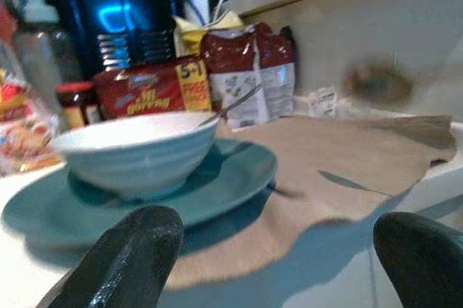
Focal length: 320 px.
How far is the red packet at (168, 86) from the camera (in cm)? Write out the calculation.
Real span ≈ 17.7 cm
Edges: (96, 92), (208, 83)
Span in pixels = √((208 − 96)² + (92 − 83)²) = 112 px
Depth = focal length × real span ÷ span in pixels = 320 × 17.7 ÷ 112 = 50.6 cm
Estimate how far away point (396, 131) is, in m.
0.42
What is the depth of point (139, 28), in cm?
66.5
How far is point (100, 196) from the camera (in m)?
0.31
